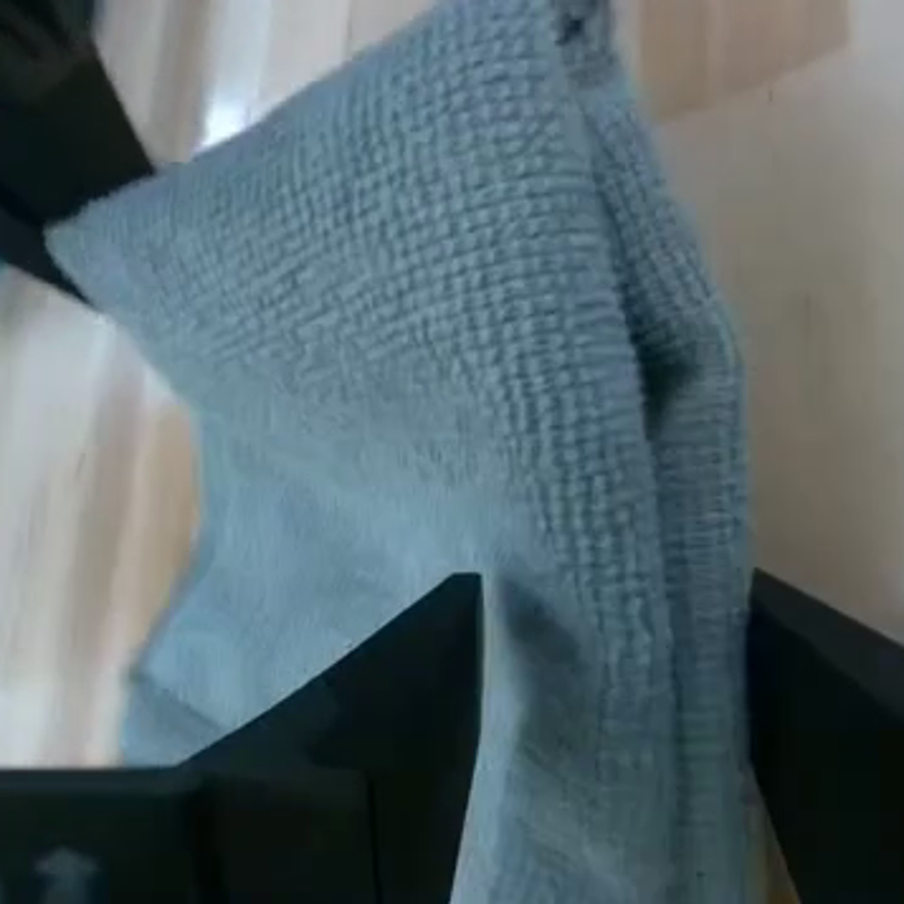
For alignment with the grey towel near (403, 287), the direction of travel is left.
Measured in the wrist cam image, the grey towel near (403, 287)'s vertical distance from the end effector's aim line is 4 cm up.
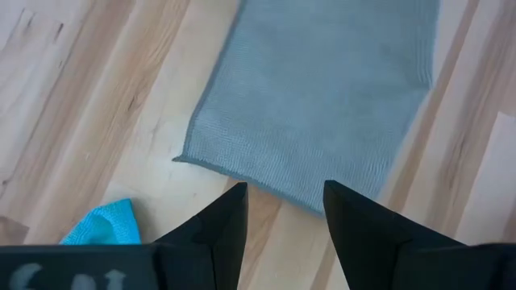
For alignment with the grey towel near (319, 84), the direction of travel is right.
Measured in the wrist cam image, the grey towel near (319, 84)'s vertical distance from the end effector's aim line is 3 cm up.
